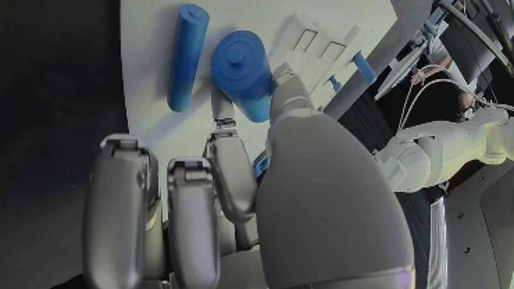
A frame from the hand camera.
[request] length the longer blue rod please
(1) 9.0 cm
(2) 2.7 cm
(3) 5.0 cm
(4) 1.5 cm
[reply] 3
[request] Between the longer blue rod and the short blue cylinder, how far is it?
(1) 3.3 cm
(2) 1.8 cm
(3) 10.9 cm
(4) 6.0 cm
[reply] 1
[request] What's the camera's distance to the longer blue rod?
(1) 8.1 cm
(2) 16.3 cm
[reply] 1
